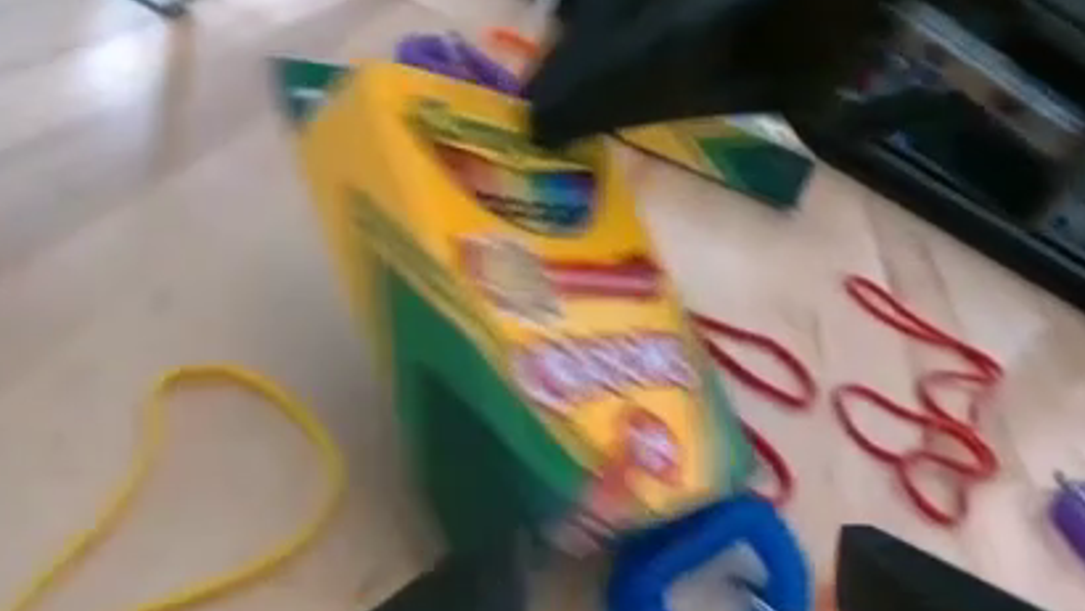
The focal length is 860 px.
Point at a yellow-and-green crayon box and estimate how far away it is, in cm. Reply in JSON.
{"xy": [564, 411], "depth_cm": 14.9}
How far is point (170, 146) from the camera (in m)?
0.225
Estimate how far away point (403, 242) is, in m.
0.148
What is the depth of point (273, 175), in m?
0.238
